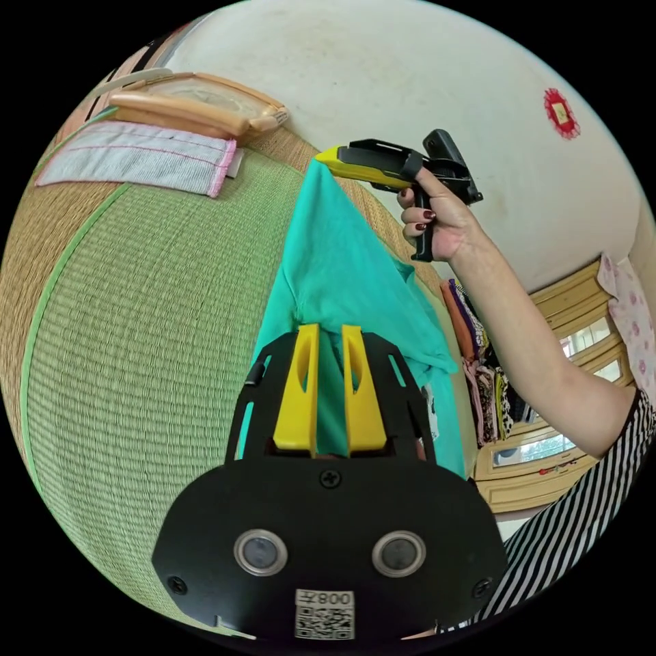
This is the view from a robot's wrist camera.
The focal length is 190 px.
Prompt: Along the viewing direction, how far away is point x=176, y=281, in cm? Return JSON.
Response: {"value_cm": 17.5}

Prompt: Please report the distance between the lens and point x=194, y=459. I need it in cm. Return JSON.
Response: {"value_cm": 13.5}

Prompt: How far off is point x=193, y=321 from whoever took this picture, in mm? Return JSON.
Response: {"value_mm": 180}

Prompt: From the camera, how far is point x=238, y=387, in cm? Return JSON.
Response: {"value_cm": 19.5}

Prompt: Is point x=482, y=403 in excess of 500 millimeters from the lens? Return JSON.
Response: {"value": true}

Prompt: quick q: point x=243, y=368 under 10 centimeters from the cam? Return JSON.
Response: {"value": false}

